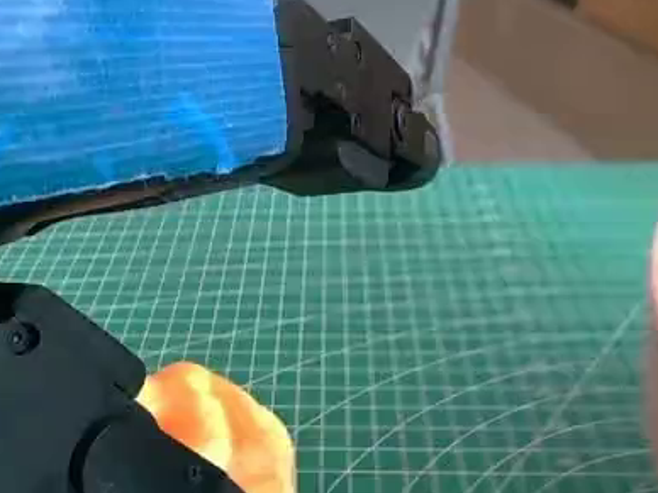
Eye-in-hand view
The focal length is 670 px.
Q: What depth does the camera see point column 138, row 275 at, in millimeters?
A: 310 millimeters.
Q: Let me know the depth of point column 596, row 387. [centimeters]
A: 25 centimeters.
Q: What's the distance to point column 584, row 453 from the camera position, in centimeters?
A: 23 centimeters.
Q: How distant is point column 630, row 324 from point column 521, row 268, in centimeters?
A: 5 centimeters.
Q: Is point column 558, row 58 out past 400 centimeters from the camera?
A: No.
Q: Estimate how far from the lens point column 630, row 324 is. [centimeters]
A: 28 centimeters.
